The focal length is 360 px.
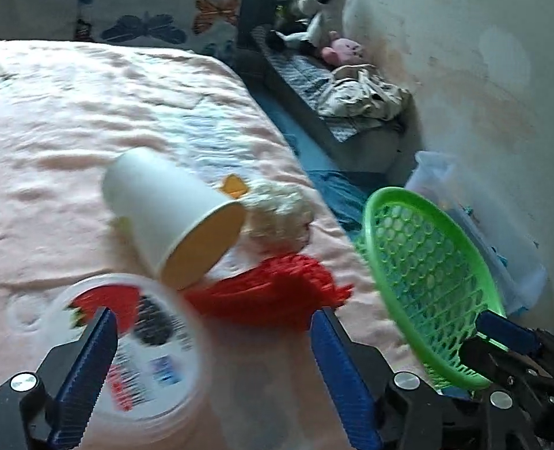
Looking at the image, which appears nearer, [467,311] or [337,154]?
[467,311]

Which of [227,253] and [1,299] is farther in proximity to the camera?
[227,253]

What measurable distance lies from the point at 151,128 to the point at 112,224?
0.136 m

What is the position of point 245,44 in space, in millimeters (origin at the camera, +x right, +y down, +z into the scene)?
(-101, -705, 1258)

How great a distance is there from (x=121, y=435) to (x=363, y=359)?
0.358ft

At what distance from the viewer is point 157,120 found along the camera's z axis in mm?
347

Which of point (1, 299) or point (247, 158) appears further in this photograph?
point (247, 158)

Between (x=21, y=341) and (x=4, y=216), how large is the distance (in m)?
0.097

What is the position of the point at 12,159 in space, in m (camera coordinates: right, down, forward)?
(-0.214, -0.055, 0.228)

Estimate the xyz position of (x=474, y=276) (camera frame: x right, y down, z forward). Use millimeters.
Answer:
(297, 74, 467)

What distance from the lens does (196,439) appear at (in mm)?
169

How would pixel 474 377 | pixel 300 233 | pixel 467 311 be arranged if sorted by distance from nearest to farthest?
pixel 300 233 → pixel 474 377 → pixel 467 311

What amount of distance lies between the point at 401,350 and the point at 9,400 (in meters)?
0.289

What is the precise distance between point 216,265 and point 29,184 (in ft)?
0.526

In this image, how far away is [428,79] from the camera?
102.5 cm

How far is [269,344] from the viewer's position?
0.235 meters

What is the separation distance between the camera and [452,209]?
0.710 meters

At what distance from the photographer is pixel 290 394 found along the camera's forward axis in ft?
0.707

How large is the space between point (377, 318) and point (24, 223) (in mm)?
288

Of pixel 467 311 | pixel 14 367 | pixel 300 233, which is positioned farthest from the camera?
pixel 467 311

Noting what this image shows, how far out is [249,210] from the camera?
0.234 metres

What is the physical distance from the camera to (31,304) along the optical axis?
0.170 meters

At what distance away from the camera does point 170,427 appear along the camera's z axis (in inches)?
5.44
